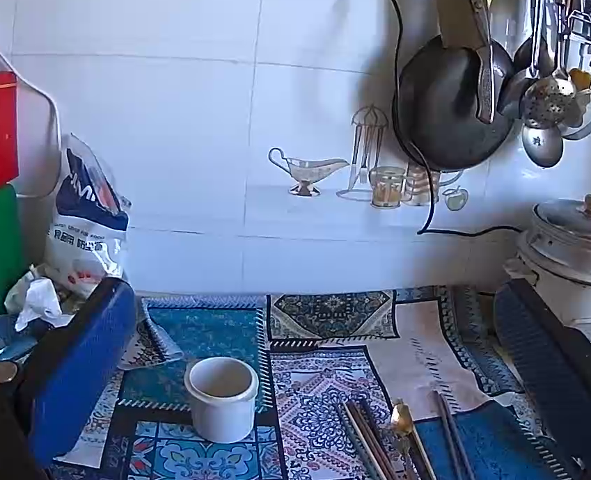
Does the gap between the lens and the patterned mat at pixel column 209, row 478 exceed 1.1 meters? No.
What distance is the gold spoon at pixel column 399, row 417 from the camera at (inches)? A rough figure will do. 22
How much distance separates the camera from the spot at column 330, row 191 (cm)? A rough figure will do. 71
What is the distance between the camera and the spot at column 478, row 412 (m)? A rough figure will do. 0.58
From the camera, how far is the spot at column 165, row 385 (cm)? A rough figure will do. 60
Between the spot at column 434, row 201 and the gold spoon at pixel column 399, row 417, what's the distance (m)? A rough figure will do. 0.38
